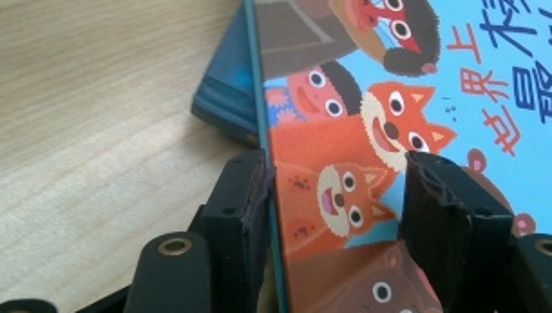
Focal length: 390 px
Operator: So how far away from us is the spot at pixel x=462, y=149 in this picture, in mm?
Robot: 120 millimetres.
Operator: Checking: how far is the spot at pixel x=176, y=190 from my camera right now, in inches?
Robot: 4.7 inches.
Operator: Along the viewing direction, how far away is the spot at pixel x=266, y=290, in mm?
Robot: 112 millimetres.
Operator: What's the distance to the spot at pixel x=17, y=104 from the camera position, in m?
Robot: 0.116 metres.
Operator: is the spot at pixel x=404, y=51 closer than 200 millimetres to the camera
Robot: Yes.
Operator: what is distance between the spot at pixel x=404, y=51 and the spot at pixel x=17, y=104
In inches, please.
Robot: 4.6 inches.
